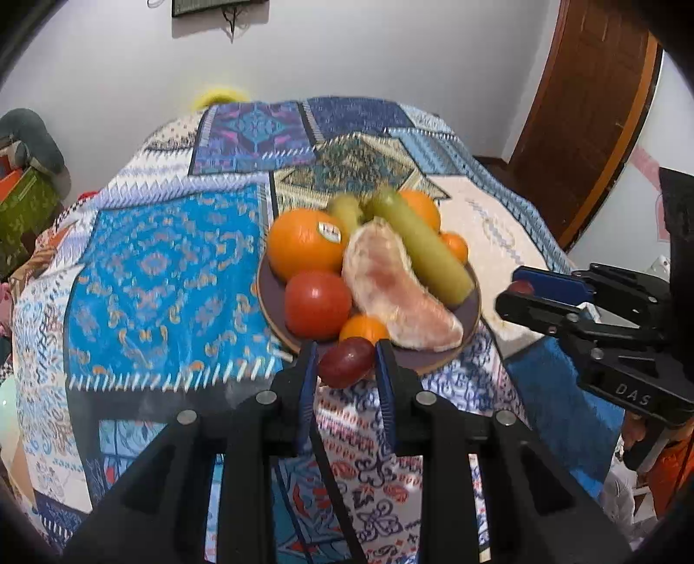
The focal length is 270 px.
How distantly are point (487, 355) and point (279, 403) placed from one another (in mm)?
190

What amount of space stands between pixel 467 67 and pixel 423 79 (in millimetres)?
342

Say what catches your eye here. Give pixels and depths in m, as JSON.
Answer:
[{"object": "brown plate", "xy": [471, 312], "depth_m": 0.205}, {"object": "tomato", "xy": [317, 303], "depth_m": 0.164}, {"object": "patterned tablecloth", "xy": [165, 277], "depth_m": 0.204}, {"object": "dark red grape", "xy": [346, 362], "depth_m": 0.112}, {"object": "long green fruit", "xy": [427, 256], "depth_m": 0.200}, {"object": "peeled pomelo segment", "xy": [399, 295], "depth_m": 0.180}]

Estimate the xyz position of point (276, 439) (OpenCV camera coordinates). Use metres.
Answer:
(-0.021, 0.046, 0.065)

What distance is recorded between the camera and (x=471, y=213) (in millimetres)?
323

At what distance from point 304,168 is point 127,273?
0.897 ft

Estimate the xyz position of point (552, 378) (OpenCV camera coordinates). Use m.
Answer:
(0.204, 0.098, 0.194)

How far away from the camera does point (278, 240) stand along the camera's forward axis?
191mm

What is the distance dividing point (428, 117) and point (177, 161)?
0.505 meters

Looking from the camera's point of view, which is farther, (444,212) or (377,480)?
(444,212)

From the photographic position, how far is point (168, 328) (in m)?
0.178

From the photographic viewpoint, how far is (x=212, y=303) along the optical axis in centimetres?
19.7

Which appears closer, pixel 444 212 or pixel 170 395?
pixel 170 395

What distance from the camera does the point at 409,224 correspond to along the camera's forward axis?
0.656ft

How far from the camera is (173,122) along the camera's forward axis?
1.133 ft

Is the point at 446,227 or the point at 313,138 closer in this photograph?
the point at 446,227

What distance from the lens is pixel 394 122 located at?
0.456 meters

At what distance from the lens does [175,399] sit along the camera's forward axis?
0.491 ft
